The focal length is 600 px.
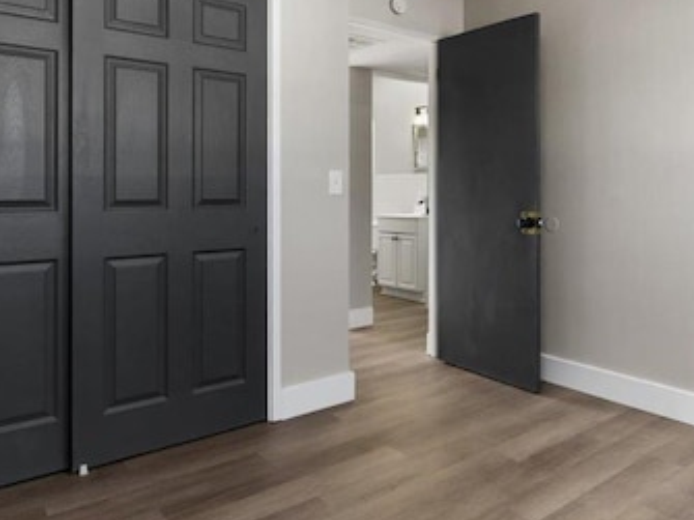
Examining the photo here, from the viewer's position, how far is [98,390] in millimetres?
2512

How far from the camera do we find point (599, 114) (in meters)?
3.25

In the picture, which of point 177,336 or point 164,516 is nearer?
point 164,516

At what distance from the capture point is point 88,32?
7.72 feet

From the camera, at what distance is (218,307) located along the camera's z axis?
2.80 meters

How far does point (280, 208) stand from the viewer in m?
2.91

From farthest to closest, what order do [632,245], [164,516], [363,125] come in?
1. [363,125]
2. [632,245]
3. [164,516]

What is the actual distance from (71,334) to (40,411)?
301 mm

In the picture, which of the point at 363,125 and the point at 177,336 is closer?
the point at 177,336

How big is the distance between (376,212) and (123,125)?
5.02 meters

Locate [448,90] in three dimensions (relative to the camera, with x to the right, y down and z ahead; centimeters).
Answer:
(67, -112, 383)

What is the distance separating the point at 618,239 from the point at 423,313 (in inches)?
102

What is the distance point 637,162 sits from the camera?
3.11 meters

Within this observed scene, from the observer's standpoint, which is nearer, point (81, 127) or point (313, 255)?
point (81, 127)

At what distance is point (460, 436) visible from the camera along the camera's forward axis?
2842 millimetres

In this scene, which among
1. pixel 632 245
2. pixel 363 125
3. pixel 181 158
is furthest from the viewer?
pixel 363 125

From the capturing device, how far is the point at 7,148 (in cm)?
226

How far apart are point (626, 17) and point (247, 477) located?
9.58ft

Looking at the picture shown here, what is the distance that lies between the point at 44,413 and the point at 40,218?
744 mm

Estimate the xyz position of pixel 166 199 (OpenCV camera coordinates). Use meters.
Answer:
(-0.77, -0.27, 2.62)

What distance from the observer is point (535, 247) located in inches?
131

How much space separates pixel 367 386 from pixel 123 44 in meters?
2.20

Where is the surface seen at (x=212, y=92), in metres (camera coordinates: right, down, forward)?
(-0.60, -0.76, 2.68)
